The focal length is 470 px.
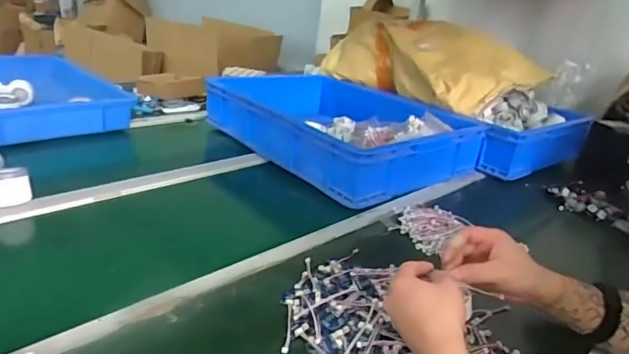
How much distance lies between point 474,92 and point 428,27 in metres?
0.37

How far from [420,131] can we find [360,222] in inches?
9.76

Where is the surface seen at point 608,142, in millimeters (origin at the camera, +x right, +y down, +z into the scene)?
(757, -90, 1219)

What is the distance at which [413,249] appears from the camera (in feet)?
2.55

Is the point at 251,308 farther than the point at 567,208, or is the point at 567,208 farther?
the point at 567,208

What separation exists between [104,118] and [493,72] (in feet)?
3.19

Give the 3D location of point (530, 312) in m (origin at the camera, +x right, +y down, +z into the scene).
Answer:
(0.281, 0.177, 0.614)

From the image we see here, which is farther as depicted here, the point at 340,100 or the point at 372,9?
the point at 372,9

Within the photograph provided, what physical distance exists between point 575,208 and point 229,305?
816mm

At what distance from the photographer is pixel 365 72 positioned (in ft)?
4.57

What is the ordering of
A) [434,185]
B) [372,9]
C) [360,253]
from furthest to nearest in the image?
[372,9] → [434,185] → [360,253]

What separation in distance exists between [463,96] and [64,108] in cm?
93.4

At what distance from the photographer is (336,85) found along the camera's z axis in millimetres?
1437

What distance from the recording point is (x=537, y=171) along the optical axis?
3.842 feet

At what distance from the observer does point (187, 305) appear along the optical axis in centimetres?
55.6

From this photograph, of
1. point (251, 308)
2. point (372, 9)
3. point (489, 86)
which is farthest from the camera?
point (372, 9)

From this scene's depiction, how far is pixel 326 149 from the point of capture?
0.89m

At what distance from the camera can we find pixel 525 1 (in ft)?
6.08

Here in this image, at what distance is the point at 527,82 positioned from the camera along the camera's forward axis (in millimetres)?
1278

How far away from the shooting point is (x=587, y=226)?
1015 mm

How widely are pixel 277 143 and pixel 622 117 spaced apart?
1.13 m

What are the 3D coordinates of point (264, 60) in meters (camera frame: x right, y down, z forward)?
(-0.279, -0.654, 2.656)

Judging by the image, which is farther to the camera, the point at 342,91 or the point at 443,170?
the point at 342,91
